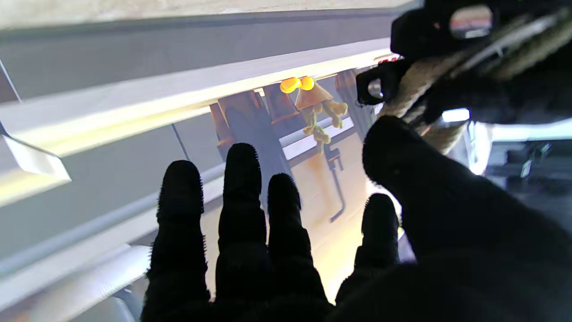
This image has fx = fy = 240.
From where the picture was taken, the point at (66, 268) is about 11.2 inches away.
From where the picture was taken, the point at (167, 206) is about 3.9 inches away.
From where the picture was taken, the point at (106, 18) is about 12.5 inches away.
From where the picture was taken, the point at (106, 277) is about 12.0 inches away.
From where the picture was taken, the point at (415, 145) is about 2.7 inches away.
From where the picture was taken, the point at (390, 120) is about 3.1 inches away.
